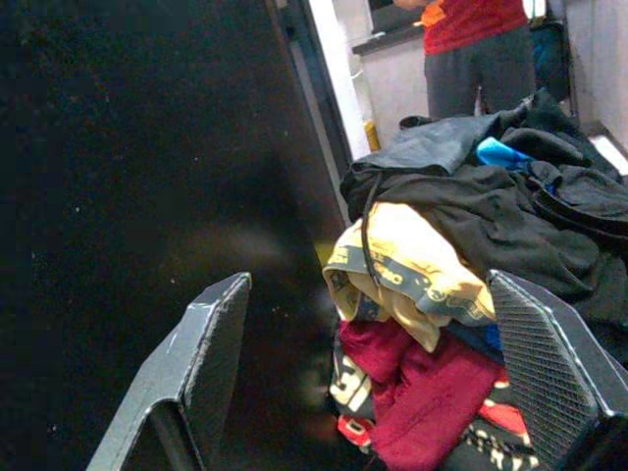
range the dark red cloth near 417,397 to the surface at 70,381 ... 30.0 centimeters.
pale yellow garment in frame ... YES.
